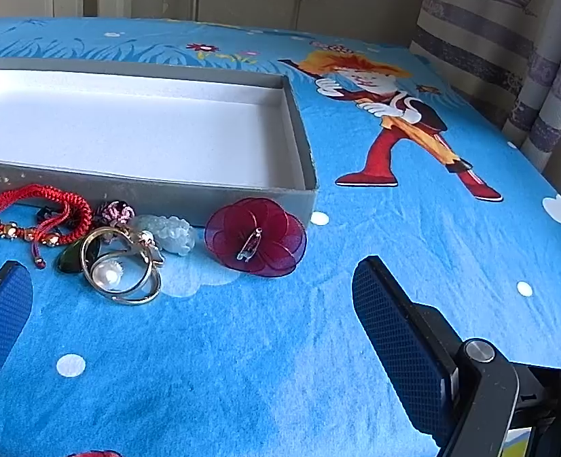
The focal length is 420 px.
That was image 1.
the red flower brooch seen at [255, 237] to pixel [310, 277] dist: 0.04 meters
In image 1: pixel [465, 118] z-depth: 0.44 meters
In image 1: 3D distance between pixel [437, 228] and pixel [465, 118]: 0.23 meters
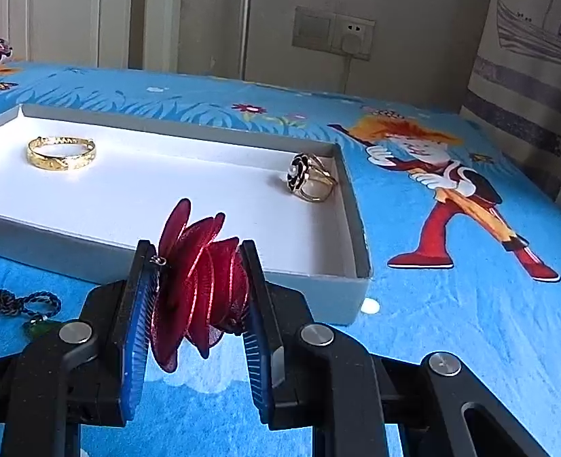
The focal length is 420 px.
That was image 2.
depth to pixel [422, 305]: 0.23 meters
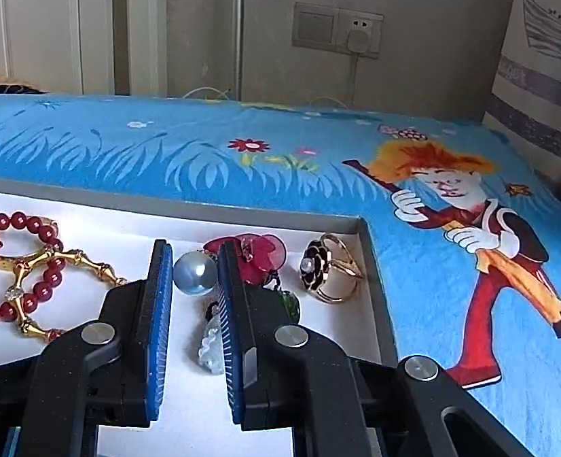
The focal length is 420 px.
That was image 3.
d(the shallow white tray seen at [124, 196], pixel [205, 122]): 0.21 meters
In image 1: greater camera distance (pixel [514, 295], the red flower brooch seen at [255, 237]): Pixel [514, 295]
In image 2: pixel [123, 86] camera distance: 0.48 meters
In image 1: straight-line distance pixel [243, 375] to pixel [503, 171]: 0.31 meters
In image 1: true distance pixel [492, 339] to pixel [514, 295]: 0.04 meters
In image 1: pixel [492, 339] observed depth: 0.21 meters
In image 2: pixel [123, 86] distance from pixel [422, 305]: 0.44 meters
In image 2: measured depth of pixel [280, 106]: 0.50 meters
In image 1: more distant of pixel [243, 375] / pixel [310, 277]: Pixel [310, 277]
